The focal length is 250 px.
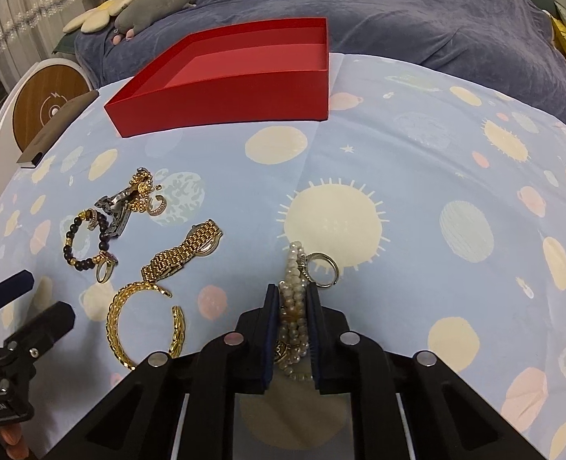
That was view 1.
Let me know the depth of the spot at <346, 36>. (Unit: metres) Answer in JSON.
{"estimate_m": 0.550}
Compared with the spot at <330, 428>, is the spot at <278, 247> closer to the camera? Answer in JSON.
{"estimate": false}
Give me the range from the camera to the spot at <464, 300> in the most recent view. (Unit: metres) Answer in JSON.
{"estimate_m": 0.115}
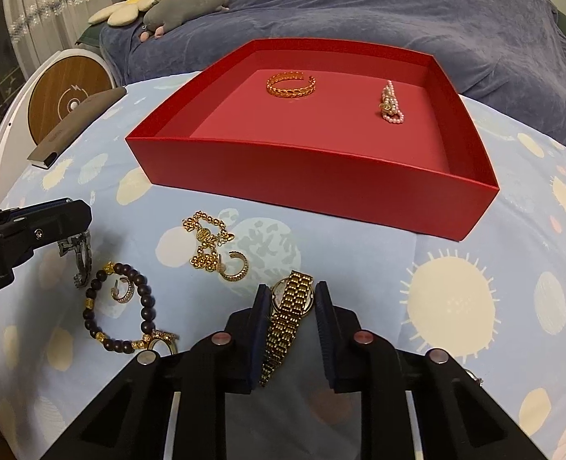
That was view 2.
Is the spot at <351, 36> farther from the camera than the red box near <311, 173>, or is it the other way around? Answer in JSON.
{"estimate": "spot at <351, 36>"}
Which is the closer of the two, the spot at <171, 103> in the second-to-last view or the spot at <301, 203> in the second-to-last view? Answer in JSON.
{"estimate": "spot at <301, 203> in the second-to-last view"}
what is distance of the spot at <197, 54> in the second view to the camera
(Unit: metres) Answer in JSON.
{"estimate_m": 0.694}
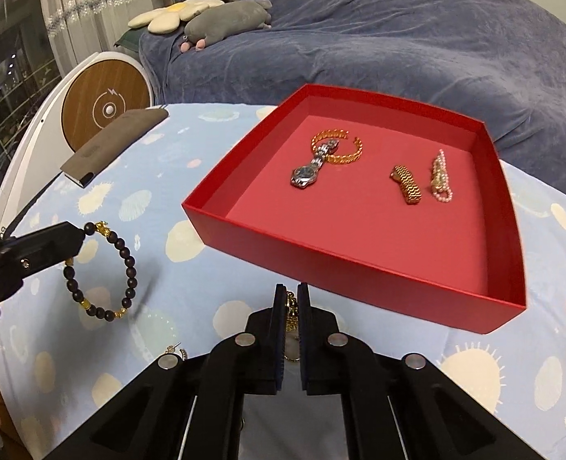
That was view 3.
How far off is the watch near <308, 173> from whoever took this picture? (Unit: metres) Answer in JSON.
{"estimate_m": 0.238}
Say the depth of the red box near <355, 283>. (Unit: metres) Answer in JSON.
{"estimate_m": 0.144}
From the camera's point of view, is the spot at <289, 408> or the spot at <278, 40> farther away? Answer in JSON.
{"estimate": "spot at <278, 40>"}
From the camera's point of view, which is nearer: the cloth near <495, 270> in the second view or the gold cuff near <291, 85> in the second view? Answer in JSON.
{"estimate": "cloth"}
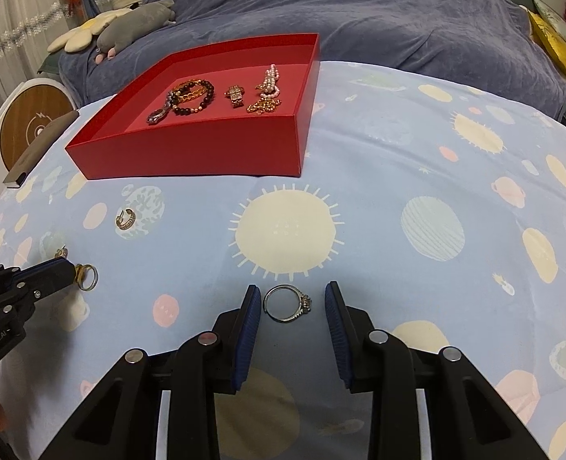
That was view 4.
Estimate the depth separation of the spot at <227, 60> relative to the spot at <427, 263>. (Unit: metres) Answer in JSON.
{"estimate_m": 0.180}
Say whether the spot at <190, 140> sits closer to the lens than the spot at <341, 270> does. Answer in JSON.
{"estimate": false}
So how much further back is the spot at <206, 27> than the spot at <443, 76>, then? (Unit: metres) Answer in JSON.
{"estimate_m": 0.121}
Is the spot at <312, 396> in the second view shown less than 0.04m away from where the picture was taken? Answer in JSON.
{"estimate": false}
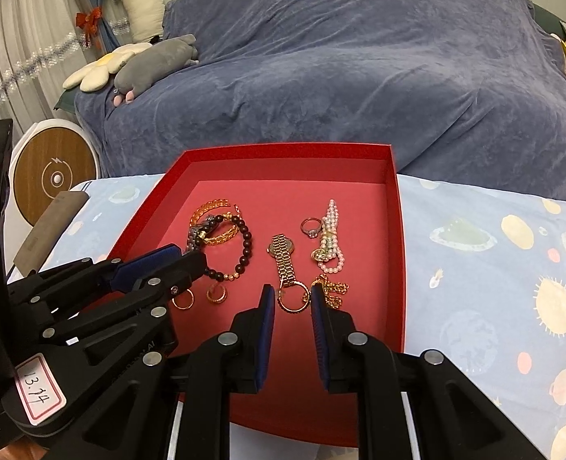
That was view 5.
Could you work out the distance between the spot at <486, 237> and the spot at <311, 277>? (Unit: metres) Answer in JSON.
{"estimate_m": 0.175}
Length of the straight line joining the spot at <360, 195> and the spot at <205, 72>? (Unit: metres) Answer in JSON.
{"estimate_m": 0.834}
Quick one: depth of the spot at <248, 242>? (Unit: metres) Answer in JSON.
{"estimate_m": 0.222}
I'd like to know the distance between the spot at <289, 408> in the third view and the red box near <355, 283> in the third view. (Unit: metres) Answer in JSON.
{"estimate_m": 0.088}
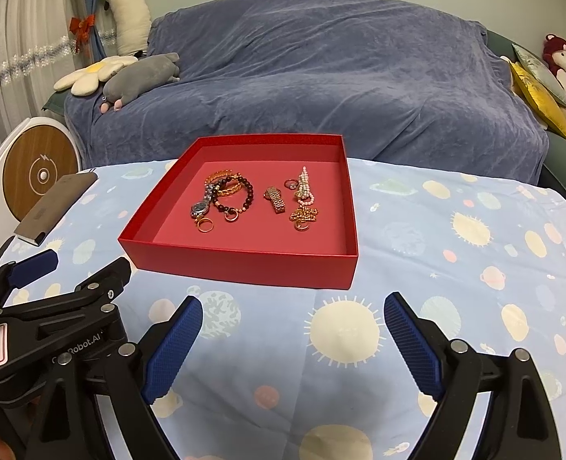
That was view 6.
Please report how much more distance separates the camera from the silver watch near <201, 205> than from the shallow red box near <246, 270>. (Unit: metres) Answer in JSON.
{"estimate_m": 0.098}
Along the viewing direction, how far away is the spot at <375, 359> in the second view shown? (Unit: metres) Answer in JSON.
{"estimate_m": 0.066}
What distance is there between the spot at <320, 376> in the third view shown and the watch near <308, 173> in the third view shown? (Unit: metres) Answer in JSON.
{"estimate_m": 0.199}
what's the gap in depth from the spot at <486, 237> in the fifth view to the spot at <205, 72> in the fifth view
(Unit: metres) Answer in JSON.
{"estimate_m": 0.579}
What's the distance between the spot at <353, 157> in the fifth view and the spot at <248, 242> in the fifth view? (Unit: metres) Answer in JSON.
{"estimate_m": 0.132}
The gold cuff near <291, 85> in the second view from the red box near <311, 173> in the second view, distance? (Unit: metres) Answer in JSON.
{"estimate_m": 0.196}
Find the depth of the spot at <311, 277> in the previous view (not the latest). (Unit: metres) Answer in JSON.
{"estimate_m": 0.200}
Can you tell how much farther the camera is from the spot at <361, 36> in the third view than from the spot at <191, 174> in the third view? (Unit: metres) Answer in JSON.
{"estimate_m": 0.425}
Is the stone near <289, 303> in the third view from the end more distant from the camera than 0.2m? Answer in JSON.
{"estimate": false}
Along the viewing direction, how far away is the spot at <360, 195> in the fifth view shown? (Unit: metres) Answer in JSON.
{"estimate_m": 0.246}
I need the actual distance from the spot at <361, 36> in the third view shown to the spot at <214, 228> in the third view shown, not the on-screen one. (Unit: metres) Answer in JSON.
{"estimate_m": 0.946}
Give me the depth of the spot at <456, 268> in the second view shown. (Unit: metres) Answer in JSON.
{"estimate_m": 0.123}
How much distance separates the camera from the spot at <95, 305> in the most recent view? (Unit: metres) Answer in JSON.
{"estimate_m": 0.089}
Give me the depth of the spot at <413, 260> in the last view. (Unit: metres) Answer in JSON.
{"estimate_m": 0.245}
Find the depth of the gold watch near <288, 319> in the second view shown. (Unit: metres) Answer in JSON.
{"estimate_m": 0.116}
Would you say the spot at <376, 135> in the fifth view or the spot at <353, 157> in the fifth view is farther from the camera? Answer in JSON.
{"estimate": "spot at <376, 135> in the fifth view"}
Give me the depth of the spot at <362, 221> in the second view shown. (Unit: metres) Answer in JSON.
{"estimate_m": 0.147}
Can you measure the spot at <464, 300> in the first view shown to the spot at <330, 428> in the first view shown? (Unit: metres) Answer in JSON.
{"estimate_m": 0.102}
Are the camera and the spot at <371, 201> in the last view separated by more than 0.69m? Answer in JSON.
{"estimate": false}
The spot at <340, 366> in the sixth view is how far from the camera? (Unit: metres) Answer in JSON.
{"estimate_m": 0.177}
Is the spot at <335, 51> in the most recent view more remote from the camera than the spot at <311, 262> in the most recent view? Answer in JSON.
{"estimate": true}
